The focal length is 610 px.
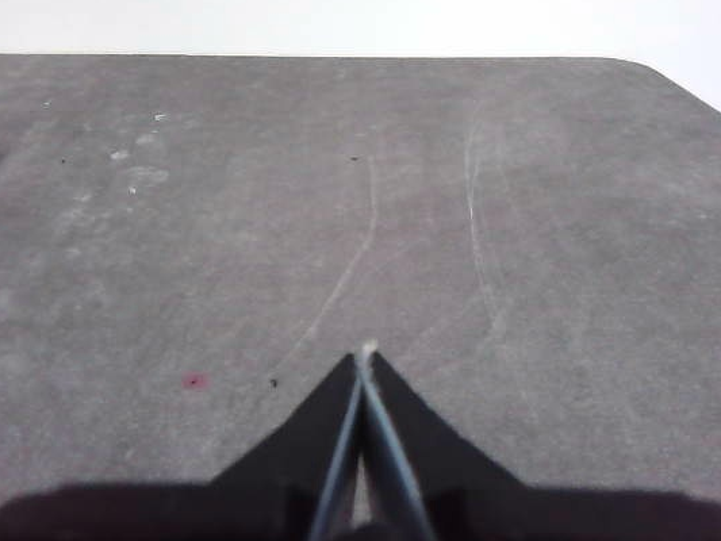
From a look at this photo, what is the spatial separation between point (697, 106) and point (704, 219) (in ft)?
0.862

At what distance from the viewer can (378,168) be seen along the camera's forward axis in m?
0.483

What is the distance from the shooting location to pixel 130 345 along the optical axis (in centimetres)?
31.2

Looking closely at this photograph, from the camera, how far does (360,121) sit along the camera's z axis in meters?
0.563

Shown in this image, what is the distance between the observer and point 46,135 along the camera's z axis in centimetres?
51.0

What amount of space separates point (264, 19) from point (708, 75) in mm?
533

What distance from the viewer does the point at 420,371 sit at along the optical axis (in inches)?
11.93

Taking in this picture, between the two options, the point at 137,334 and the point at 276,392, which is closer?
the point at 276,392

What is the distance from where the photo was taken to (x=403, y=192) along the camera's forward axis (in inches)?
17.83

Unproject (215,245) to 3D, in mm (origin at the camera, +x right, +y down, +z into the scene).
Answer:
(-92, -16, 387)

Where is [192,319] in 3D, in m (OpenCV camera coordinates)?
(-0.090, 0.026, 0.329)

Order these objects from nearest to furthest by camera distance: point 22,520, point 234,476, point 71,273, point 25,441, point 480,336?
point 22,520
point 234,476
point 25,441
point 480,336
point 71,273

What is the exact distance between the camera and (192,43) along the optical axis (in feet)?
2.275

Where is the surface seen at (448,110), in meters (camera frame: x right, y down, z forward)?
(0.087, -0.158, 0.594)

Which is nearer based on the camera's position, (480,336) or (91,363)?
(91,363)

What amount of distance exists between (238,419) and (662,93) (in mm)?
599

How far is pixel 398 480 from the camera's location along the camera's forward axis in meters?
0.088

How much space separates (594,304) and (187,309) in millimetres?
228

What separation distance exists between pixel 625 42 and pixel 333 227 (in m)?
0.505

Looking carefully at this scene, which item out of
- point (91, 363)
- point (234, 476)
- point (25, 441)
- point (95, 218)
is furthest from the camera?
point (95, 218)

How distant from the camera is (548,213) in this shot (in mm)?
433

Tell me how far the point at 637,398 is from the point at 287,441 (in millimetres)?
250

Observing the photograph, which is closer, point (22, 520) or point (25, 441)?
point (22, 520)
